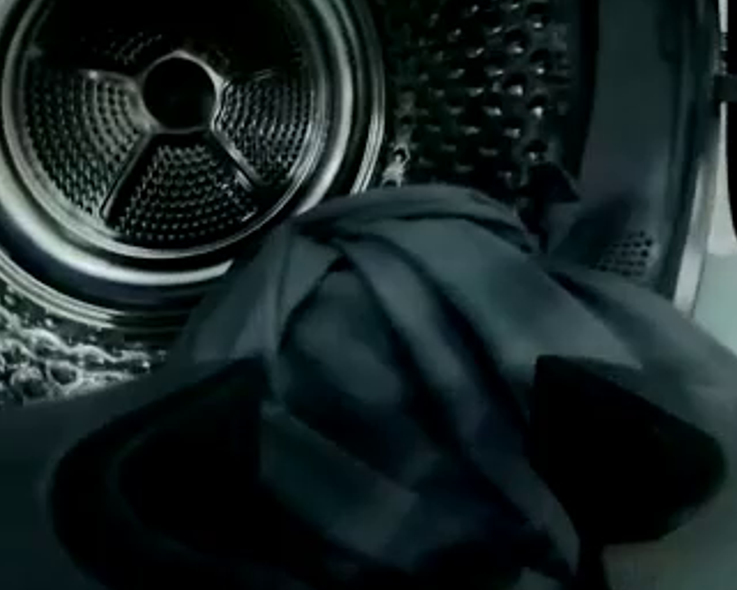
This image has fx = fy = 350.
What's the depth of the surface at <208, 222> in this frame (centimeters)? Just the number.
44.6
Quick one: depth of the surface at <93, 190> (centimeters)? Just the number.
34.8
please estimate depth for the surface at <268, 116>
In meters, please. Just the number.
0.432
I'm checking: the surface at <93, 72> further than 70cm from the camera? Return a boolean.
False
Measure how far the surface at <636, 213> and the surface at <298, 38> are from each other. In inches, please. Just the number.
18.8
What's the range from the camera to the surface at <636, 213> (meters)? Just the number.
0.177
